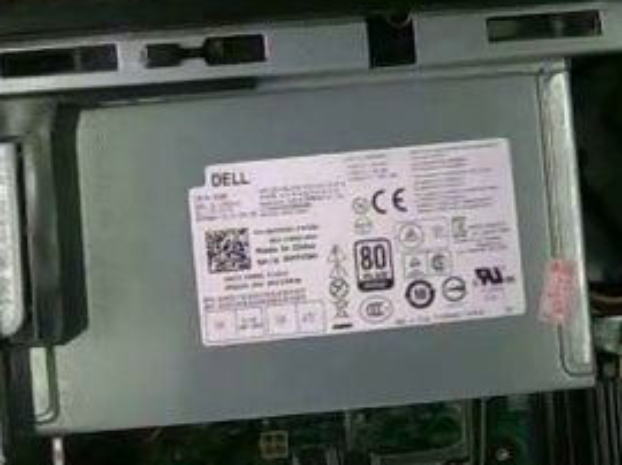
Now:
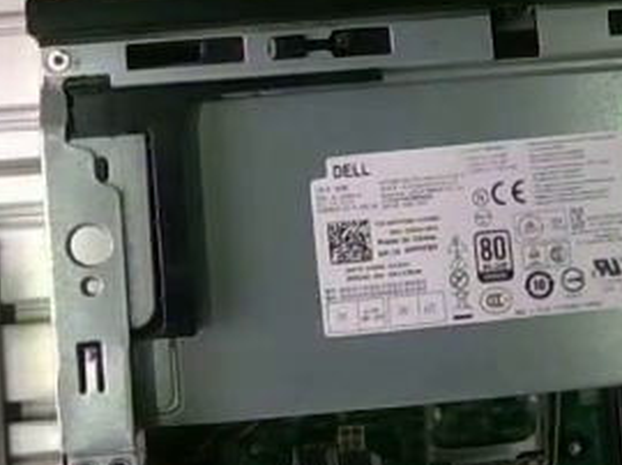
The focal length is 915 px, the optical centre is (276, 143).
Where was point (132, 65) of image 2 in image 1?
[5, 73]
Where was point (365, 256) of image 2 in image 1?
[243, 265]
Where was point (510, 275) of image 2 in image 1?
[390, 284]
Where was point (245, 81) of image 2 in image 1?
[118, 89]
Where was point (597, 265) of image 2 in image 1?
[479, 274]
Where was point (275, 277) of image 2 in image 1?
[153, 285]
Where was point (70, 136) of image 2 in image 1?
out of view
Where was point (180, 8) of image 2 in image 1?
[53, 16]
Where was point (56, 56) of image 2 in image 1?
out of view
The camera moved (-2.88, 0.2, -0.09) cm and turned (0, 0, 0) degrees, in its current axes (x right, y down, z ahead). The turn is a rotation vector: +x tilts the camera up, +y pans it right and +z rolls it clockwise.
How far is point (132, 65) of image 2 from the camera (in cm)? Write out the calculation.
Same point in image 1: (5, 73)
Lens distortion: small
Without the rotation = (5, 73) rotated by (0, 0, 0) degrees = (5, 73)
Disparity in x = 5 - 132 = -127 px
Pixels from centre = 5 - 276 = -271 px
Depth = (focal length * move right - pixels from centre * move ahead) / disparity = (915 * (-2.88) - (-271) * (-0.09)) / (-127) = (-2635.2 - 24.39) / (-127) = -2659.59 / (-127) = 20.9 cm
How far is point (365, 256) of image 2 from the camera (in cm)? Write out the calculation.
Same point in image 1: (243, 265)
Lens distortion: small
Without the rotation = (243, 265) rotated by (0, 0, 0) degrees = (243, 265)
Disparity in x = 243 - 365 = -122 px
Pixels from centre = 243 - 276 = -33 px
Depth = (focal length * move right - pixels from centre * move ahead) / disparity = (915 * (-2.88) - (-33) * (-0.09)) / (-122) = (-2635.2 - 2.97) / (-122) = -2638.17 / (-122) = 21.6 cm
